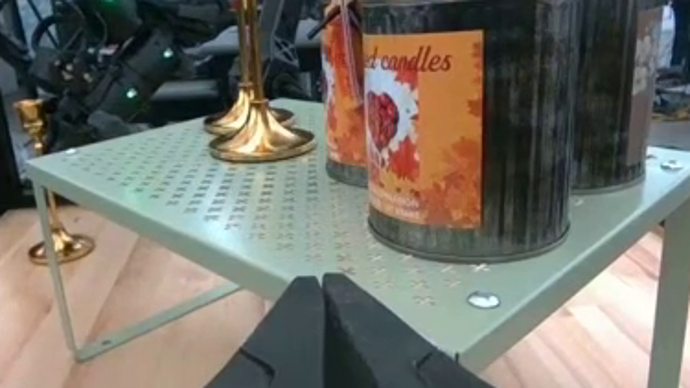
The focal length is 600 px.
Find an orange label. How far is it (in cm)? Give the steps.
Pixel: (422, 67)
Edges: (424, 35), (424, 223)
Apparent size = 223 - 35 = 188 px
Real size ≈ 5.7 cm
Depth = focal length × real size / apparent size = 600 × 5.7 / 188 = 18.2 cm
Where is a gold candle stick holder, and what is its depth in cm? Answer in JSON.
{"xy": [74, 247], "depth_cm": 62.9}
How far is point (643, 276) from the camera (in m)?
0.488
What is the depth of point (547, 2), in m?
0.162
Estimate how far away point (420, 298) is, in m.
0.175
